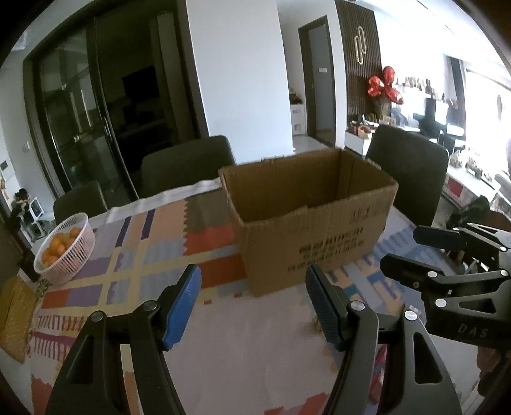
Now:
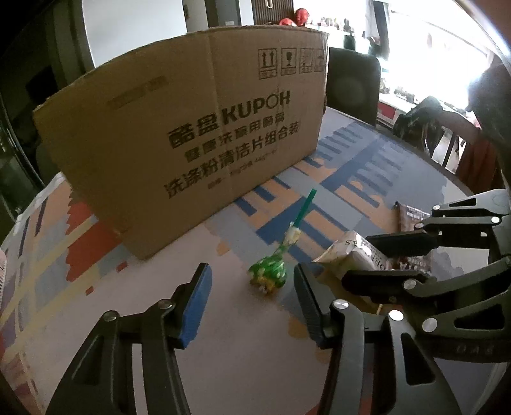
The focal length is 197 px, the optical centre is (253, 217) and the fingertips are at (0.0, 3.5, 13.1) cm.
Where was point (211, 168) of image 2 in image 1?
[312, 261]
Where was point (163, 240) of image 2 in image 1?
[272, 289]
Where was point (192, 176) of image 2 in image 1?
[301, 265]
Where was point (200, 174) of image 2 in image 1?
[305, 264]
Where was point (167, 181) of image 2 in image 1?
[290, 265]
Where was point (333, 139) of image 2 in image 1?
[387, 243]
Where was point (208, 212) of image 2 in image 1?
[300, 280]
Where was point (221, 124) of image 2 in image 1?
[324, 245]
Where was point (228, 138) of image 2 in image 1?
[324, 250]
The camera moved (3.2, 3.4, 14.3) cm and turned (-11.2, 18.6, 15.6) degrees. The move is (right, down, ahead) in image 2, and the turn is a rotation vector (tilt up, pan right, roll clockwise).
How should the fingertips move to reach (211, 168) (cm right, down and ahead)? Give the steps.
In image 1: (312, 261)
Lens distortion: too large to triangulate
Estimated depth ≈ 14.1 cm
Right of the camera ≈ -3.1 cm
Down from the camera ≈ -3.7 cm
Offset = (right, down, depth) - fingertips = (-3.1, -3.7, 14.1) - (0.0, 3.5, 13.1) = (-3.1, -7.2, 1.0) cm
Is that point where the fingertips would close? no
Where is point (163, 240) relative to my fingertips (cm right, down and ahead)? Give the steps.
In image 1: (272, 289)
Lens distortion: too large to triangulate
Estimated depth ≈ 15.5 cm
Right of the camera ≈ -7.6 cm
Down from the camera ≈ 2.0 cm
Offset = (right, down, depth) - fingertips = (-7.6, 2.0, 15.5) - (0.0, 3.5, 13.1) = (-7.6, -1.5, 2.4) cm
Is that point where the fingertips would close? no
